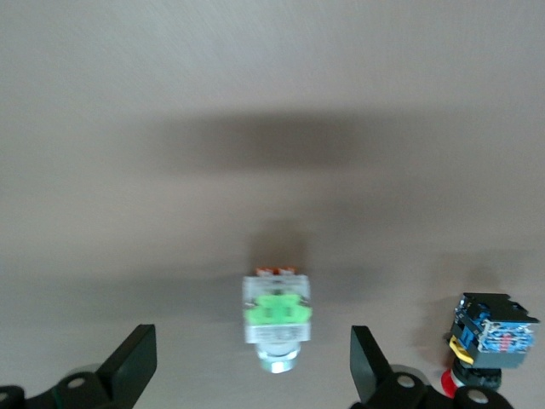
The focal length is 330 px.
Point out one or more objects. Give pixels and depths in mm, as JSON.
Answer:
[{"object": "green button", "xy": [277, 317], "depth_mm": 197}]

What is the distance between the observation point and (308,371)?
0.872 ft

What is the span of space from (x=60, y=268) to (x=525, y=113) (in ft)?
0.988

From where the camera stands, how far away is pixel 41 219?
0.201m

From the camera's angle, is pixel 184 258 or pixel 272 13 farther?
pixel 184 258

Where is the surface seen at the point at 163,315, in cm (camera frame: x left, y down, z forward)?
(8.0, 7.7, 23.6)

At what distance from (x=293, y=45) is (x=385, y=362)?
0.150m

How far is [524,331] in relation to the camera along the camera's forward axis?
0.210 m

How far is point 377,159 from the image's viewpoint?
0.194m

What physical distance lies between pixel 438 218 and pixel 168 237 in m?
0.174

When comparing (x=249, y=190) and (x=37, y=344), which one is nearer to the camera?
(x=249, y=190)

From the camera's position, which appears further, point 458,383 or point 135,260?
point 458,383

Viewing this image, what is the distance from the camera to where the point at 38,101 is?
6.81 inches

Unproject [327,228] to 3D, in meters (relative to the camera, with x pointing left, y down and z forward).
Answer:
(-0.033, 0.013, 0.212)

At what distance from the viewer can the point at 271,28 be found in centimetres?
16.4

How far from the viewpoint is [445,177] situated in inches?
7.90

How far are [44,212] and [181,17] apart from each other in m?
0.140

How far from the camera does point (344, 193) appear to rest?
0.202 metres
